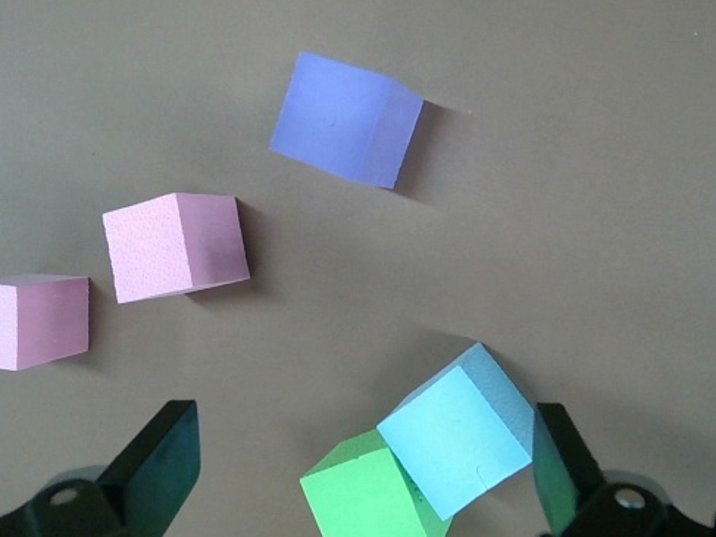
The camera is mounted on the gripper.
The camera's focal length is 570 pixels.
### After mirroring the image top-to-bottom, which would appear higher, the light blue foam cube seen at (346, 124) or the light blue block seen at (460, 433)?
the light blue block

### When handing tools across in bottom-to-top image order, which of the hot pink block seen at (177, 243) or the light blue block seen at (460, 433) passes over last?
the hot pink block

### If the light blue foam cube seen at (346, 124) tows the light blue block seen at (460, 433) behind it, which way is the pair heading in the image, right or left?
left

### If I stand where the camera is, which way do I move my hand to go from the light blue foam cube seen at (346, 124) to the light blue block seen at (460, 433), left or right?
right

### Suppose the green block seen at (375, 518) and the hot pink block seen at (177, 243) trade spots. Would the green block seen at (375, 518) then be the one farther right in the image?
no

